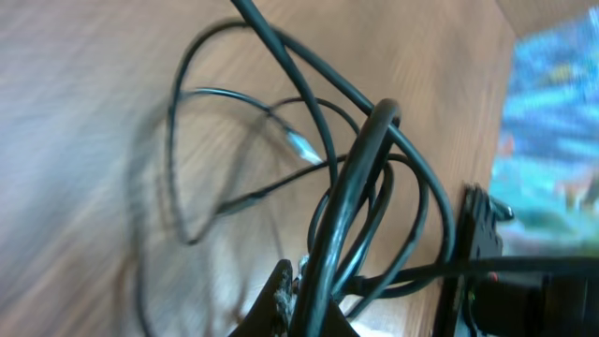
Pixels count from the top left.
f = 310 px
Q1. For this image, determine the depth of pixel (x=234, y=108). Answer in a sentence.
A1. Pixel (x=234, y=108) sits about 25.3 cm away.

Q2. Pixel (x=266, y=65) further away than pixel (x=460, y=16)? Reply YES or NO.
A2. NO

Q3. Pixel (x=80, y=297) or pixel (x=454, y=146), farther from camera? Tell me briefly.
A3. Farther: pixel (x=454, y=146)

Q4. 30 cm: is pixel (x=26, y=143) farther than that from the camera? Reply YES or NO.
A4. NO

